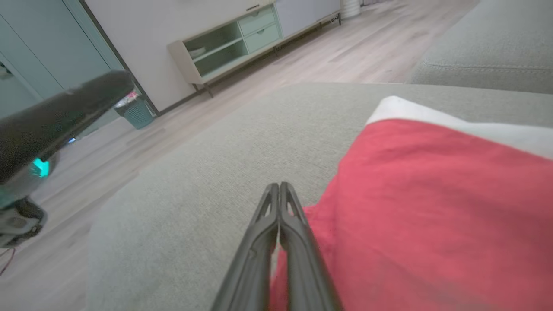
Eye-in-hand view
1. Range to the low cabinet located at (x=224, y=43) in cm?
203.2
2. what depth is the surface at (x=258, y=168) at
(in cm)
24.0
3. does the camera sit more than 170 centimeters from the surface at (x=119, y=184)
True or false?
false
